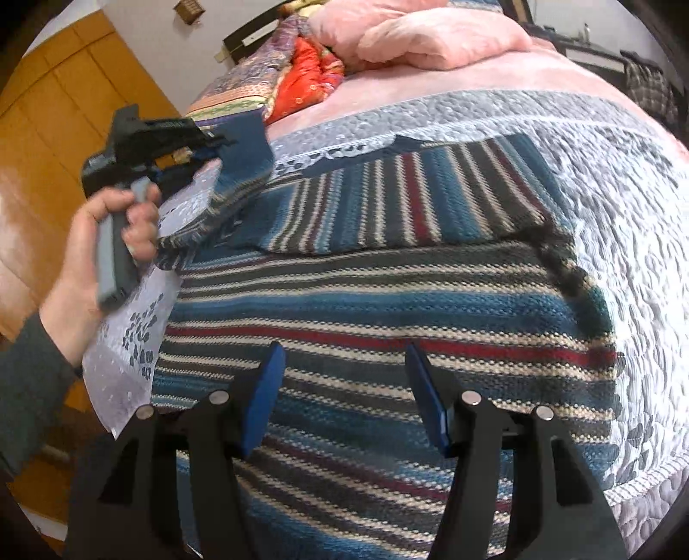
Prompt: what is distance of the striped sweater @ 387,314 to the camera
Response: around 216 mm

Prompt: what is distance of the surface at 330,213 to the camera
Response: around 306 mm

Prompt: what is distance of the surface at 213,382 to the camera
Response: around 251 mm

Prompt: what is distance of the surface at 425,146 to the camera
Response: around 312 mm

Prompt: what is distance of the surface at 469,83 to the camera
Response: around 437 mm

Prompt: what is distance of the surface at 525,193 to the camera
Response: around 188 mm

